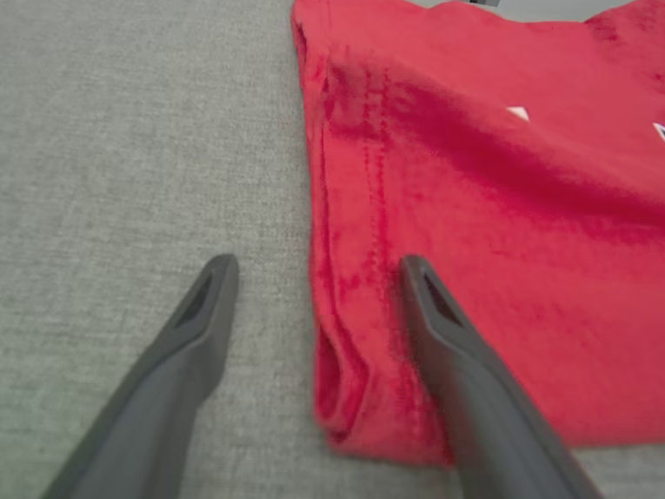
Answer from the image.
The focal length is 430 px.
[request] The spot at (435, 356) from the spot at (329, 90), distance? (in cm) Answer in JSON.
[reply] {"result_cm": 8.7}
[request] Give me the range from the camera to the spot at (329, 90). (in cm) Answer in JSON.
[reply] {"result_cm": 12.9}
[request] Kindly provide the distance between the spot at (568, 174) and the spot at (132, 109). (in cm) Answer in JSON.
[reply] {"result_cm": 13.7}
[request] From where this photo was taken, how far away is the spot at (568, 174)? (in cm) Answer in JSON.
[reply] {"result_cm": 12.1}
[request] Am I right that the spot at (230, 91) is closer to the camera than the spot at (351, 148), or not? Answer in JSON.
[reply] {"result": false}
